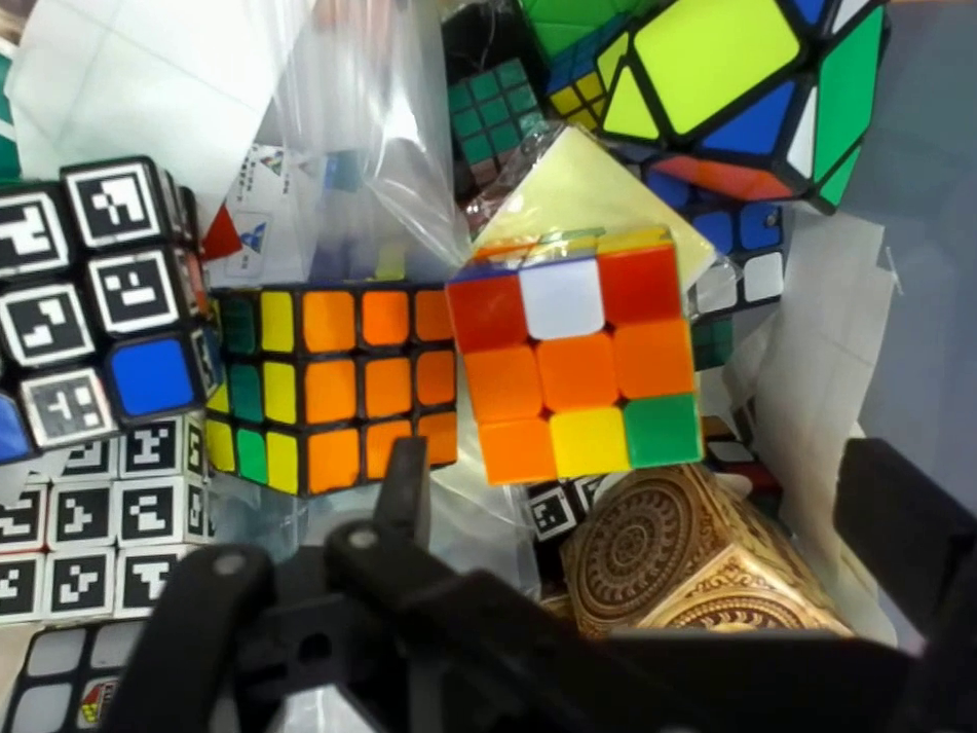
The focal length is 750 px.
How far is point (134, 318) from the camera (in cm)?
15.8
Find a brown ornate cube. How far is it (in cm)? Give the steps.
Location: (660, 545)
Endpoints: (561, 550), (794, 549)
Span in the image = sqrt((794 - 561)^2 + (550 - 549)^2) = 233 px
True span ≈ 7.6 cm
Depth = focal length * true span / span in the image = 750 * 7.6 / 233 = 24.5 cm
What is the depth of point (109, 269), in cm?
15.5
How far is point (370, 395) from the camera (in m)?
0.200
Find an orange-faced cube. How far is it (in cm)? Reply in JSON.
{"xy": [579, 375], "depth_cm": 18.7}
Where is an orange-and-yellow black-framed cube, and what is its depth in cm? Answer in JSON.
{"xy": [343, 379], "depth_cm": 19.4}
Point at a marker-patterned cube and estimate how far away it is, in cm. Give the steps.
Location: (33, 308)
Endpoints: (15, 182), (83, 445)
Span in the image = sqrt((83 - 15)^2 + (445 - 182)^2) = 272 px
True span ≈ 5.5 cm
Depth = focal length * true span / span in the image = 750 * 5.5 / 272 = 15.2 cm
